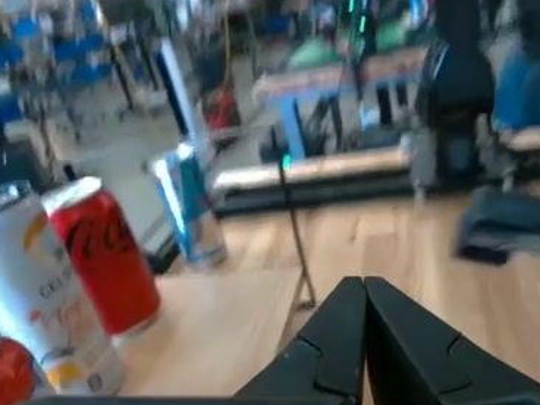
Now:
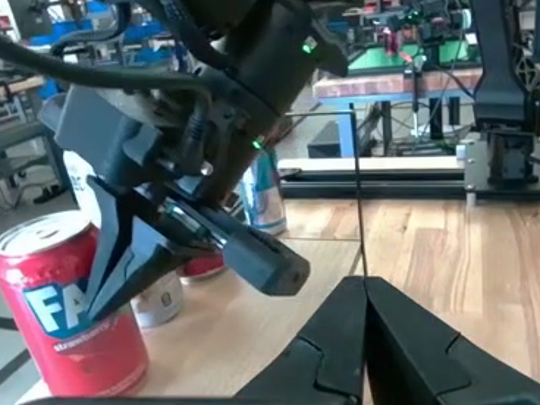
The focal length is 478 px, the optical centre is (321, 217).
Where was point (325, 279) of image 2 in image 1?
[266, 314]
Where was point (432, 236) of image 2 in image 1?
[382, 244]
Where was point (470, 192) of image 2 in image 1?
[418, 189]
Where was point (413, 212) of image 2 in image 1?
[361, 218]
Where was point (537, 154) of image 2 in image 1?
[482, 139]
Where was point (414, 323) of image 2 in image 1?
on the gripper
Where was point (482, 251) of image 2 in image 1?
[435, 255]
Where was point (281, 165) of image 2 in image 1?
[218, 181]
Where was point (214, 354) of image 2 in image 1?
out of view
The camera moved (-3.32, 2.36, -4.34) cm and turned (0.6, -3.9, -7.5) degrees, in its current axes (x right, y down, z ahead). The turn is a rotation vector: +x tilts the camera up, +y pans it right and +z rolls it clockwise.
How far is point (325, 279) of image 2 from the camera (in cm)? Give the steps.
Match in image 1: (266, 314)
Lens distortion: small
With the camera's turn undone = (266, 314) rotated by (-0.6, 3.9, 7.5) degrees = (286, 313)
Shift in x = 286 − 325 = -39 px
Pixels from centre = 286 − 321 = -35 px
Depth = (focal length × move right − pixels from centre × move ahead) ÷ shift = (478 × (-3.32) − (-35) × (-4.34)) ÷ (-39) = (-1586.96 − 151.9) ÷ (-39) = -1738.86 ÷ (-39) = 44.6 cm
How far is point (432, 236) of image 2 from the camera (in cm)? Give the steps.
Match in image 1: (382, 244)
Lens distortion: small
With the camera's turn undone = (382, 244) rotated by (-0.6, 3.9, 7.5) degrees = (411, 259)
Shift in y = 259 − 236 = 23 px
Pixels from centre = 259 − 217 = 42 px
Depth = (focal length × move down − pixels from centre × move ahead) ÷ shift = (478 × 2.36 − 42 × (-4.34)) ÷ 23 = (1128.08 − (-182.28)) ÷ 23 = 1310.36 ÷ 23 = 57.0 cm
